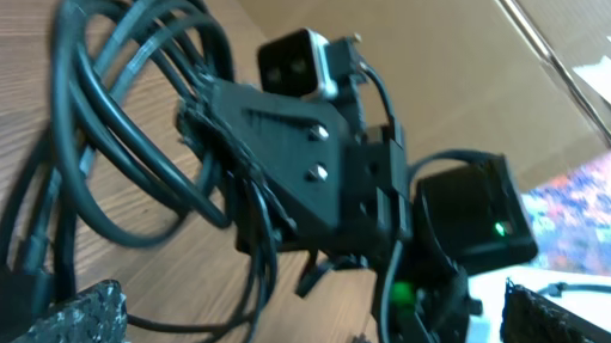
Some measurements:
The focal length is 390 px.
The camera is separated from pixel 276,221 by 178 millimeters.
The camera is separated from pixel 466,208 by 236 millimeters.
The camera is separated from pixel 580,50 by 688 millimeters.
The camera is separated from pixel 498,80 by 758 millimeters.
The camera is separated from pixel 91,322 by 83 millimeters.
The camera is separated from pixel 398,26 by 791 millimeters.
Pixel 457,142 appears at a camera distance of 834 millimeters.
